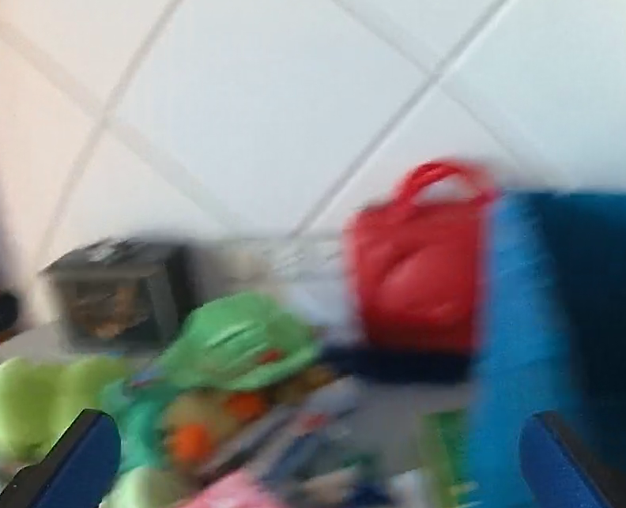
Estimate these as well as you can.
**Question:** the spot at [4, 356] vs the spot at [431, 445], which is further away
Tell me briefly.
**Answer:** The spot at [4, 356], by depth.

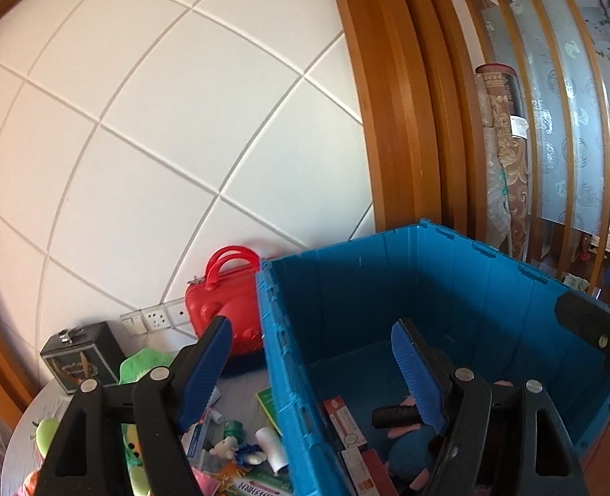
**Question:** the spot at [156, 319] vs the spot at [286, 289], which is further away
Tell me briefly.
**Answer:** The spot at [156, 319], by depth.

